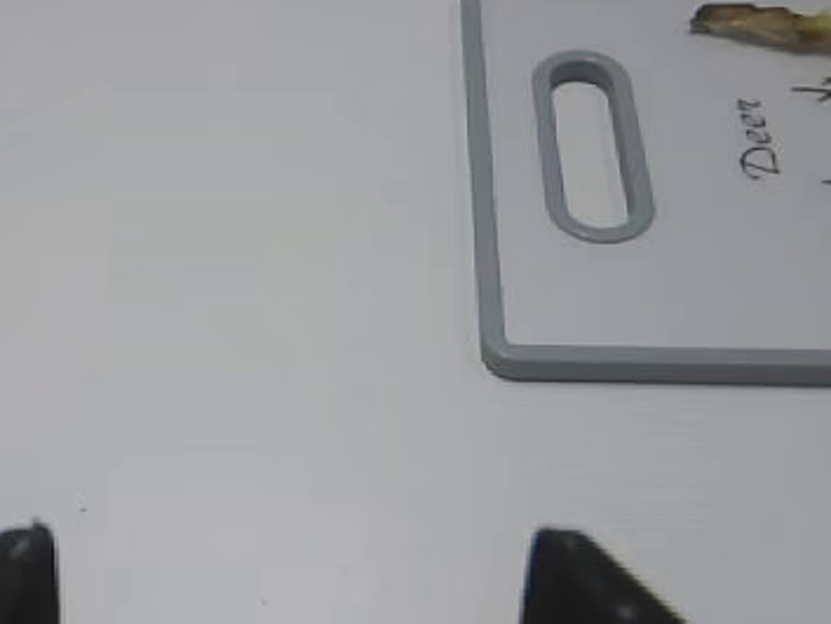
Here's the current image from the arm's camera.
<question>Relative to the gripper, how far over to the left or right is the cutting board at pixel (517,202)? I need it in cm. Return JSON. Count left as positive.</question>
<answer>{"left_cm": -9.8}</answer>
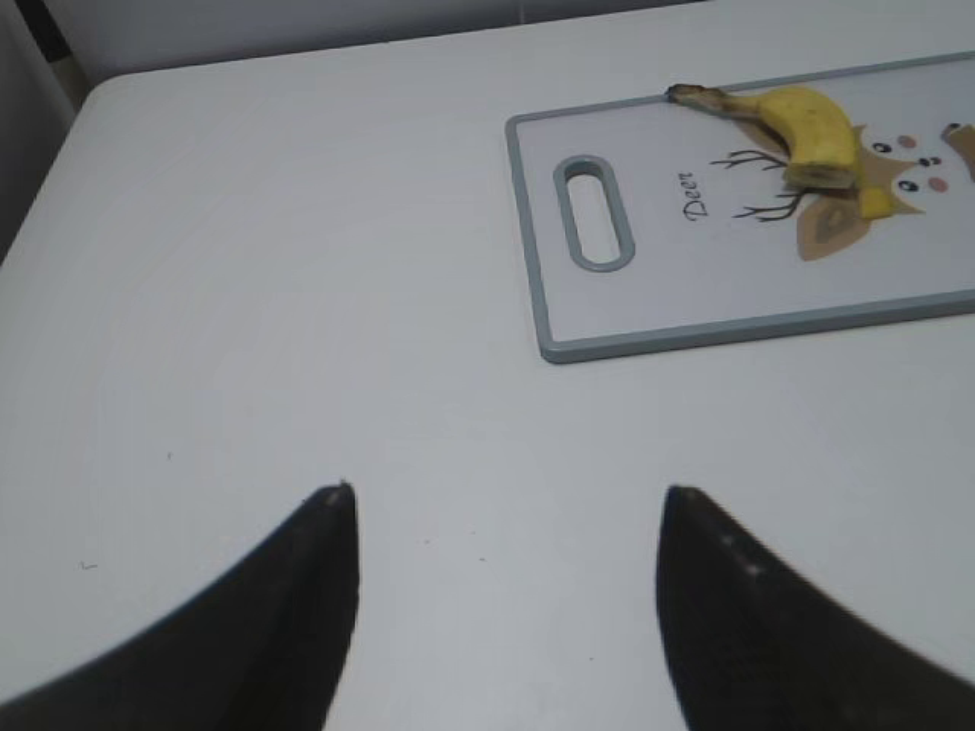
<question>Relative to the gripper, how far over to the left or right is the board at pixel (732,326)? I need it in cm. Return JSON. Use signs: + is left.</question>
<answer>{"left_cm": -13.1}</answer>
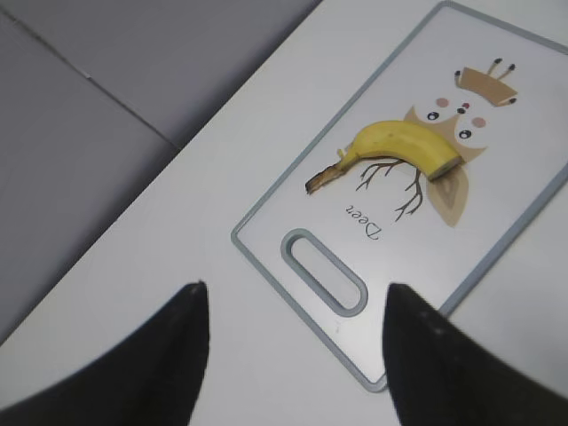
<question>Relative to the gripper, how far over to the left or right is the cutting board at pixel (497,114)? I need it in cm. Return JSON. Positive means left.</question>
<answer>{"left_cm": -20.4}</answer>
